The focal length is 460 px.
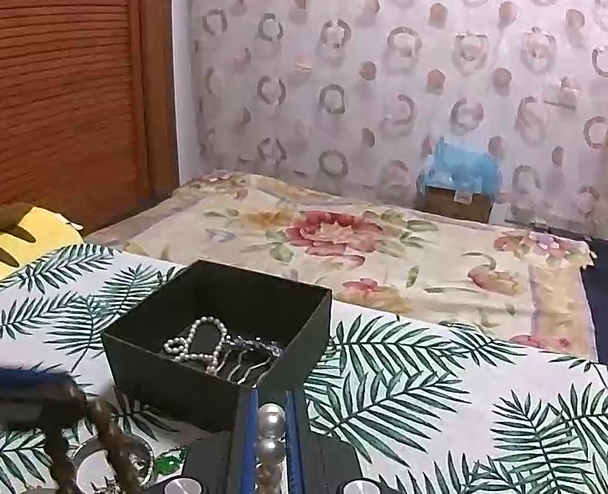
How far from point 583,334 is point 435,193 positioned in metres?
1.124

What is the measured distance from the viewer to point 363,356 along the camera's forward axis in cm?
37.0

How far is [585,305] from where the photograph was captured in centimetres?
98.4

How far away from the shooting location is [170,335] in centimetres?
37.5

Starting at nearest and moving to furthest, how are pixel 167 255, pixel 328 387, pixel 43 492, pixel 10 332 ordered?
1. pixel 43 492
2. pixel 328 387
3. pixel 10 332
4. pixel 167 255

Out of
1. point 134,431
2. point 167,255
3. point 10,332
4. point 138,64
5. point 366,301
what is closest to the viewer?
point 134,431

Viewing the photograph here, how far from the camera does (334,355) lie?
0.371 m

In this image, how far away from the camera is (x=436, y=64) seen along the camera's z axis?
6.280 ft

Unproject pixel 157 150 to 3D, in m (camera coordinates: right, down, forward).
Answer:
(-0.536, -0.366, 1.621)

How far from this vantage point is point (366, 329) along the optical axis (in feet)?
1.315

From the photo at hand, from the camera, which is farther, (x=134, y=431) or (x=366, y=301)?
(x=366, y=301)

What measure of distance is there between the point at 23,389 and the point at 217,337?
0.764 feet

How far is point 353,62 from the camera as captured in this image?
202.7cm

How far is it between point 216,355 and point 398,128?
191.7 cm

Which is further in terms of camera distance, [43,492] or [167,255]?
[167,255]

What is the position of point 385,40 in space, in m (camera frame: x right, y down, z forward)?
(0.383, -0.953, 1.942)

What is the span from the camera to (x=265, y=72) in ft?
7.152

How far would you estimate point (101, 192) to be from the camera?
1293 millimetres

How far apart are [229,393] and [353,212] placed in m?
1.215

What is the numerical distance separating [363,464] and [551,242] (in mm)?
1263

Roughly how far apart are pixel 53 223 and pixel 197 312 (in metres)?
0.559

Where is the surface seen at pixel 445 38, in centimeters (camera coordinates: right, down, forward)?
(64.5, -94.7, 185.0)

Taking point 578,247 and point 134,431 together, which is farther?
point 578,247
